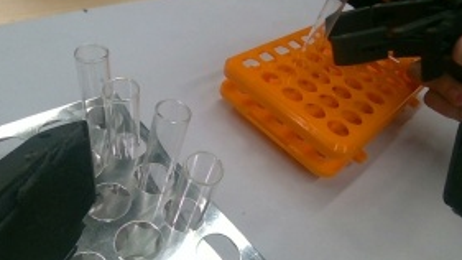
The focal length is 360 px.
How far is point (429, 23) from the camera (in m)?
0.247
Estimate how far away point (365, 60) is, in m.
0.270
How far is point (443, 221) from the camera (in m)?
0.290
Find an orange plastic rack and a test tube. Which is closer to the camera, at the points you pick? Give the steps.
Orange plastic rack: pixel (319, 106), depth ≈ 28.0 cm
Test tube: pixel (92, 65), depth ≈ 15.9 cm
Comparison: 15.9 < 28.0
Closer: test tube
